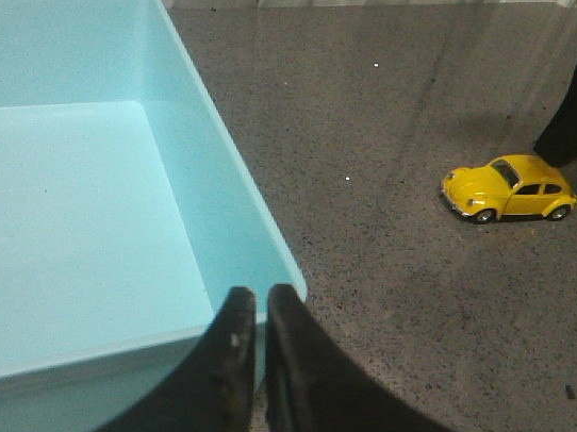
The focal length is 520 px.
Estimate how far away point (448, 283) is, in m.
0.36
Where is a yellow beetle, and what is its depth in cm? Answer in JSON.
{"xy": [516, 183], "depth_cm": 40.8}
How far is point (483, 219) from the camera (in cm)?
41.6
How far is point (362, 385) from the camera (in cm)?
7.5
